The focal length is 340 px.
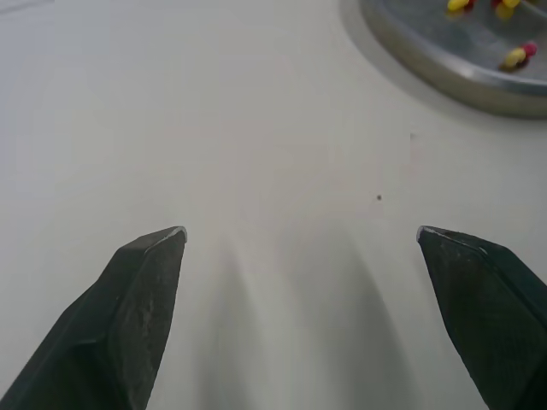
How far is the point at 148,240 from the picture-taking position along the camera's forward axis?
0.272ft

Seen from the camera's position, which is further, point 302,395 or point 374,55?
point 374,55

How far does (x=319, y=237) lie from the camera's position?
14.6 cm

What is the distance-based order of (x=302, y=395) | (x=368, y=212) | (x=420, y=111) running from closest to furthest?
(x=302, y=395) → (x=368, y=212) → (x=420, y=111)

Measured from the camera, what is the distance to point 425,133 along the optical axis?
173mm

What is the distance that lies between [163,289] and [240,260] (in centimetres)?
6.4

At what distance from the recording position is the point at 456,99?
0.582 feet

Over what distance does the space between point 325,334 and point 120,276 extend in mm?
85

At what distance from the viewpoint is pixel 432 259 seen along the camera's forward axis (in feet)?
0.311

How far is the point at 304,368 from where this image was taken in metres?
0.120

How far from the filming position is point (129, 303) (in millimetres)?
62

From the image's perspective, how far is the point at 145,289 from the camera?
0.070m

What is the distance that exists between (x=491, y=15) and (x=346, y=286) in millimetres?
209

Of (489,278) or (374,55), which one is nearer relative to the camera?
(489,278)

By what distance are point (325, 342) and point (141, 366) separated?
0.076 metres

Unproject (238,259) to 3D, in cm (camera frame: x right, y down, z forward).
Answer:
(-1.6, 2.3, 14.5)

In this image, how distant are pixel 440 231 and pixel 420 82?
12.9cm

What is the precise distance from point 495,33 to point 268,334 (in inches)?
8.90

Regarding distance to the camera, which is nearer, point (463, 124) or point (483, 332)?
point (483, 332)

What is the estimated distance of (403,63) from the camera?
0.201 m

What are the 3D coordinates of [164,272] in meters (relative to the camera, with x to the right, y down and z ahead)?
(-0.027, 0.017, 0.083)

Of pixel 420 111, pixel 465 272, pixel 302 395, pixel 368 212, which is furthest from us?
pixel 420 111

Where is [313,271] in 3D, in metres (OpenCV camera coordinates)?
(0.015, 0.027, 0.139)
